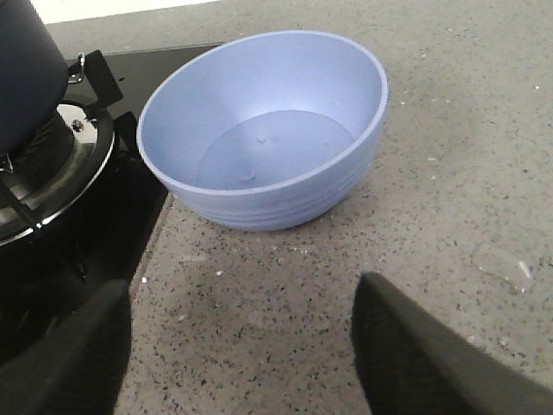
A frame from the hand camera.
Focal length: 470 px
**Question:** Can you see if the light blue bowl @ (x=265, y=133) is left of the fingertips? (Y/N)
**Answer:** N

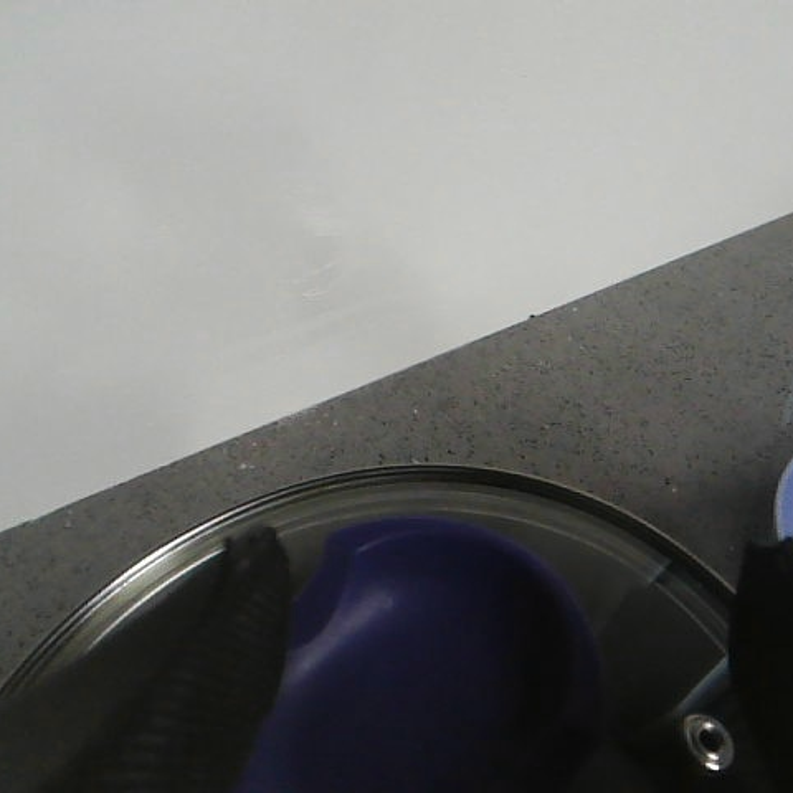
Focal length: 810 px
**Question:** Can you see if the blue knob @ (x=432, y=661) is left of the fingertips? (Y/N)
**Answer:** Y

